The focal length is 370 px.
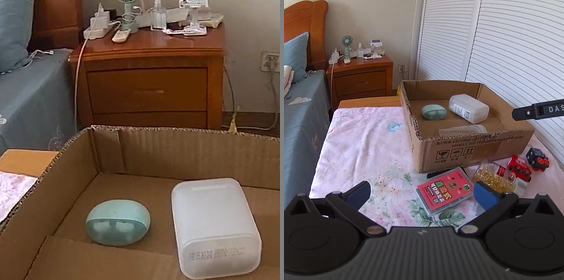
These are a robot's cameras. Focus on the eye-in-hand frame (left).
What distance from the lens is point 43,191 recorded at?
0.34 metres

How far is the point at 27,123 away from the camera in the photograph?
0.96 metres

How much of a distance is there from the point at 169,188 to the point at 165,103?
813 millimetres

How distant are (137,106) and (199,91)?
8.03 inches

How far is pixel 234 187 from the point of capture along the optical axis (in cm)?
31.3

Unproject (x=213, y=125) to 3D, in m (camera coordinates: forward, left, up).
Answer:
(1.209, -0.237, 0.048)

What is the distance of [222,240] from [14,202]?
27.5 centimetres

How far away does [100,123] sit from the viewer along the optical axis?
50.14 inches

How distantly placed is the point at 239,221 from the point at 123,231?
0.347 feet

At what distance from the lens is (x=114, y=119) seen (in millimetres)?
1255

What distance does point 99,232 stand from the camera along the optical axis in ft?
1.08

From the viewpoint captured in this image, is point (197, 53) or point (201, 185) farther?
point (197, 53)

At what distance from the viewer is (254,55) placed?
146.2 cm

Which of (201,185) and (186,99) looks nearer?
(201,185)

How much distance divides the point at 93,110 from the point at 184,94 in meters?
0.30

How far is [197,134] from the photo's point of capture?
37.8 cm

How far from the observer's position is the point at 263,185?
37.7 cm

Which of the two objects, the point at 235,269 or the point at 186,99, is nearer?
the point at 235,269

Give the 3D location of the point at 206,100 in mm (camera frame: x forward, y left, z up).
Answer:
(1167, -202, 125)

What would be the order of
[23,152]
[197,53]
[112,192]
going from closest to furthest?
1. [112,192]
2. [23,152]
3. [197,53]

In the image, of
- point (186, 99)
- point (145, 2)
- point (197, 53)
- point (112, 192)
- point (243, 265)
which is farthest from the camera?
point (145, 2)

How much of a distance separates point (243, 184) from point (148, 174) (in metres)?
0.10

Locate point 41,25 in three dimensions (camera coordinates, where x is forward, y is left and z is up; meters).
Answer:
(1.315, 0.372, 0.425)
